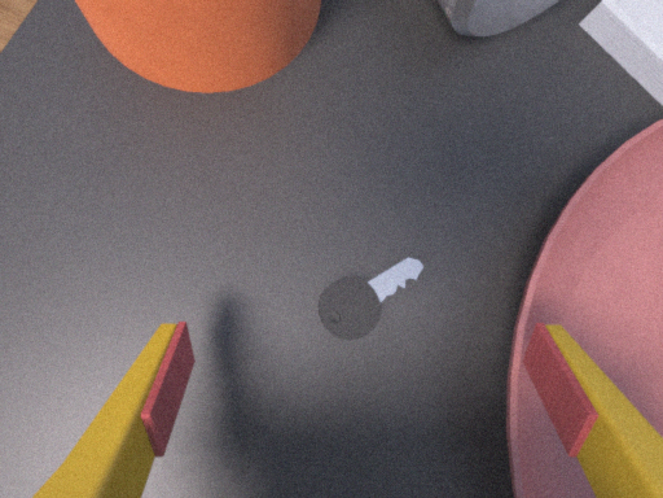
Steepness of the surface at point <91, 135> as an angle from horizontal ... 0°
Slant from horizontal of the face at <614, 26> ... 89°
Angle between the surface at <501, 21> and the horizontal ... 90°
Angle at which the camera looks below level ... 78°
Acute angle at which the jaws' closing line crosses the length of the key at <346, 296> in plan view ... 22°
